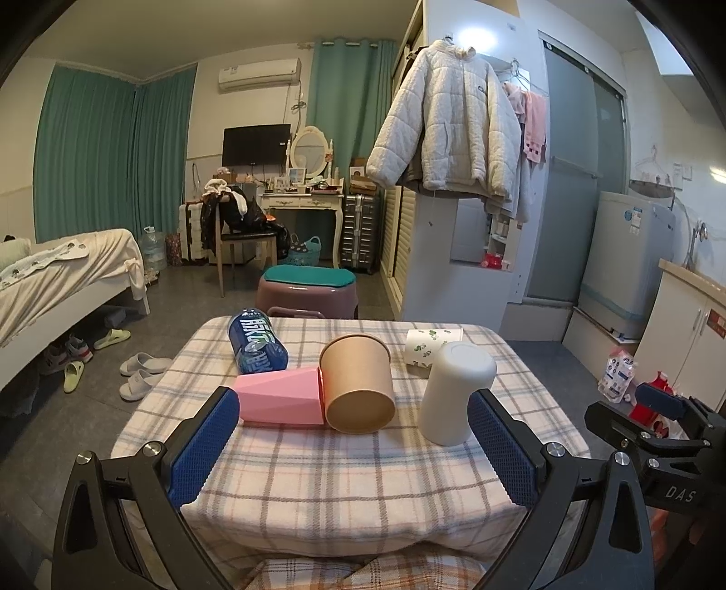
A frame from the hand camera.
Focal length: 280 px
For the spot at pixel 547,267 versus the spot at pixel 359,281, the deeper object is the spot at pixel 359,281.
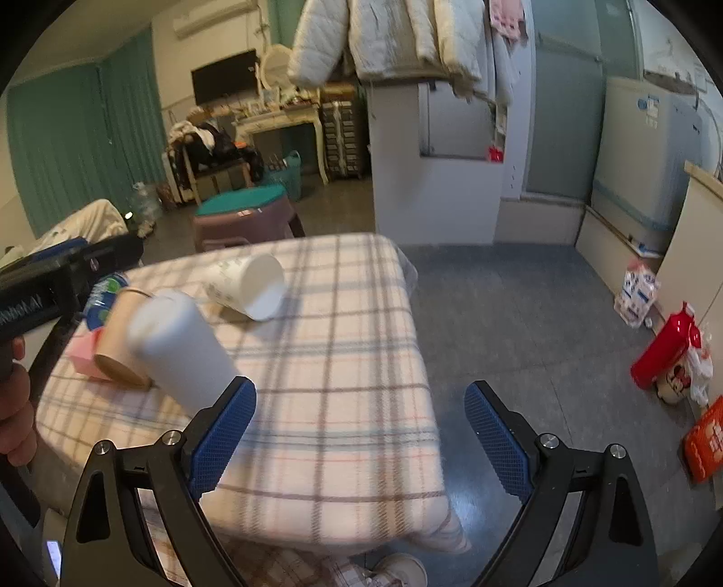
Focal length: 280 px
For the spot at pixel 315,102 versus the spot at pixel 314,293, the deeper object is the spot at pixel 315,102.
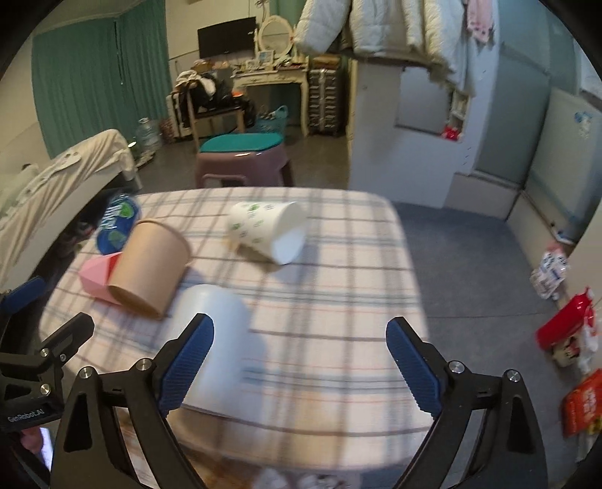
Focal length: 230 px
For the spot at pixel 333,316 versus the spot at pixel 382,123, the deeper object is the spot at pixel 382,123.
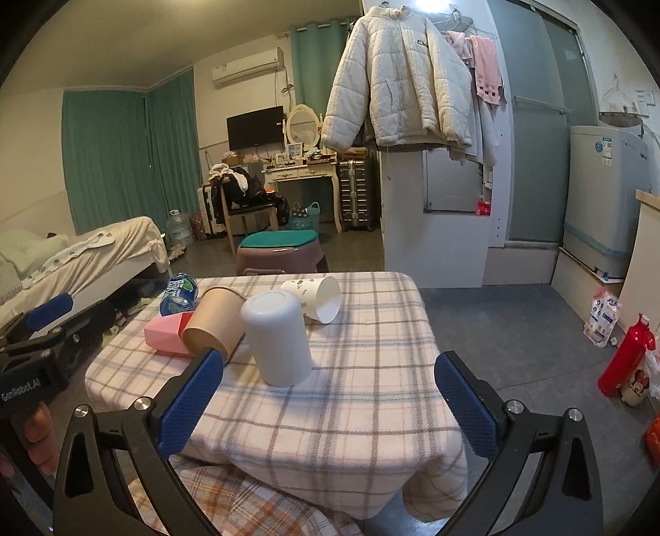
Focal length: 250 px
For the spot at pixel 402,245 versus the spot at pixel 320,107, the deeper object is the spot at pixel 320,107.
